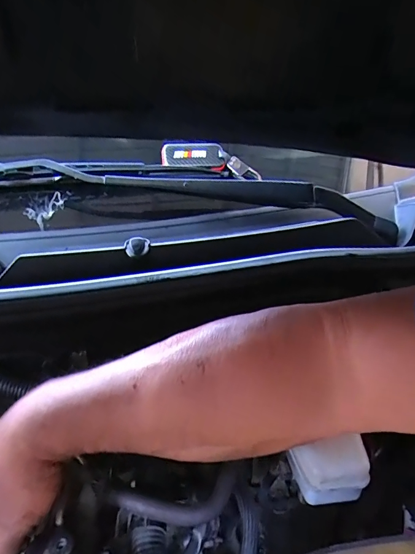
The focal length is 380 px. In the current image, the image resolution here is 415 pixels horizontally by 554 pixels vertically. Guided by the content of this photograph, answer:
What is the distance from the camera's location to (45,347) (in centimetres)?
38.3

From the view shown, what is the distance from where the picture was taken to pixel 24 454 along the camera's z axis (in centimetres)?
26.2

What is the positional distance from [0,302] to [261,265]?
24.1 cm

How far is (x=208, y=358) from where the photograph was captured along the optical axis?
0.858 feet

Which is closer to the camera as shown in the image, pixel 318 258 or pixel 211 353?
pixel 211 353

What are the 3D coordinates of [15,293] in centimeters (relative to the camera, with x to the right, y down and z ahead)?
(-16.8, 1.4, 33.3)

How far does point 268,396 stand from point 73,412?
0.137 meters

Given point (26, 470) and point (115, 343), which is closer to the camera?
point (26, 470)

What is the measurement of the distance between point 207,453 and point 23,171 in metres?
0.364

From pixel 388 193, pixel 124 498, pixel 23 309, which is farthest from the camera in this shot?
pixel 388 193

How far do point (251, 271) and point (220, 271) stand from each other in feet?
0.106

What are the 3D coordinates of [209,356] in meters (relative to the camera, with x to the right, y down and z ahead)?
(0.001, 0.055, 0.263)

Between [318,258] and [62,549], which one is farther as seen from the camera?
[318,258]

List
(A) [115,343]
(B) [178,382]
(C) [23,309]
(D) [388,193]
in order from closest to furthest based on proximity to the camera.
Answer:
(B) [178,382] → (C) [23,309] → (A) [115,343] → (D) [388,193]

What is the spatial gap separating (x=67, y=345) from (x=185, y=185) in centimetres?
22.2

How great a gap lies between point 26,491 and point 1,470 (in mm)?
22

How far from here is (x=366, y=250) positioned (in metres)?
0.429

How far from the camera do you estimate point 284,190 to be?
468 mm

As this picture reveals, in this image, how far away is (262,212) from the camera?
0.496 meters

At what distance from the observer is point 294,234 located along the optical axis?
1.422 ft

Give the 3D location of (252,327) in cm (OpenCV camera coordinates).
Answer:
(3.1, 3.5, 26.7)

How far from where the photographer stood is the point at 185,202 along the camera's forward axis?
1.650 feet

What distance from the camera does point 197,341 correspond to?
0.276 meters
